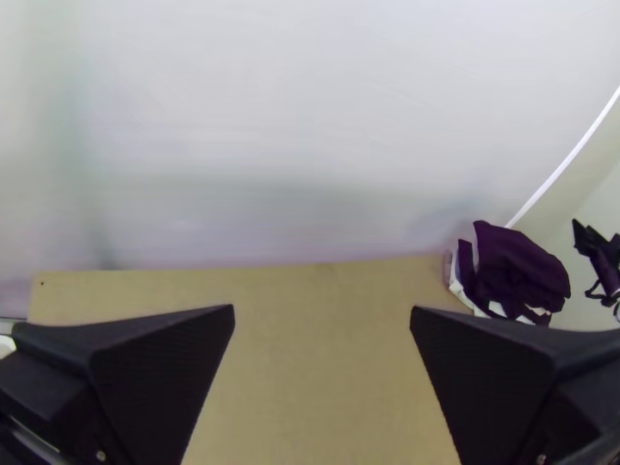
3D dist the surface at 346,304 to the surface at 408,113 (cm): 38.4
the surface at 145,242–the surface at 308,115 distance (cm): 40.0
the surface at 308,115 or the surface at 145,242 nearer camera: surface at 308,115
farther one between the surface at 147,279 and the surface at 346,304: surface at 346,304
the surface at 507,159 observed depth (cm): 68.3
the surface at 408,113 z-depth (cm): 48.9
lens-to-surface at 106,272 distance (cm): 43.8
